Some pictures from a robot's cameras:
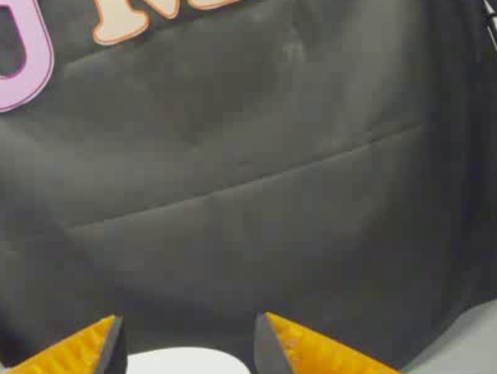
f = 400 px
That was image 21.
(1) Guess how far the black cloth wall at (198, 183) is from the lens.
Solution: Estimated at 0.691 meters.
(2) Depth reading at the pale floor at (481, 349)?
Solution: The depth is 0.651 meters.
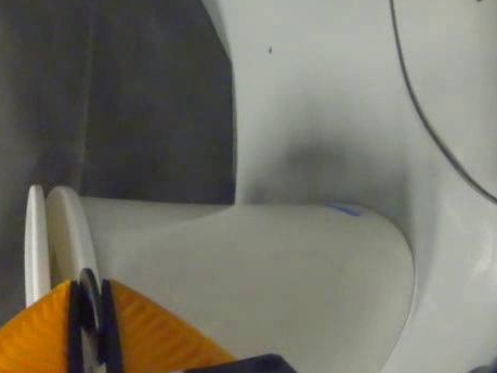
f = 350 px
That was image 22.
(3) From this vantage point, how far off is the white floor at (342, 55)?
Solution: The white floor at (342, 55) sits about 0.379 meters away.
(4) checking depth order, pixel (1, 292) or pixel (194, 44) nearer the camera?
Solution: It looks like pixel (1, 292) is nearer.
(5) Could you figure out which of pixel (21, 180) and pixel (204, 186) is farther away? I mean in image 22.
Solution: I'd go with pixel (204, 186).
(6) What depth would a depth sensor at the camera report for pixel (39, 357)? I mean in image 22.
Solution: Its depth is about 0.081 meters.
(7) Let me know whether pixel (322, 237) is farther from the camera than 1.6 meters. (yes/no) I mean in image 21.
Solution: No.
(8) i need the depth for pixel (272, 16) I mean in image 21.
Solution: Roughly 0.682 meters.
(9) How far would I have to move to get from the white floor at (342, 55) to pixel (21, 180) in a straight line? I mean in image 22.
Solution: Close to 0.459 meters.
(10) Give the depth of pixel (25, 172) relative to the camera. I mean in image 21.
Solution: Maybe 0.672 meters.
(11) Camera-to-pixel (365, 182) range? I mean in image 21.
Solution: It's roughly 0.711 meters from the lens.
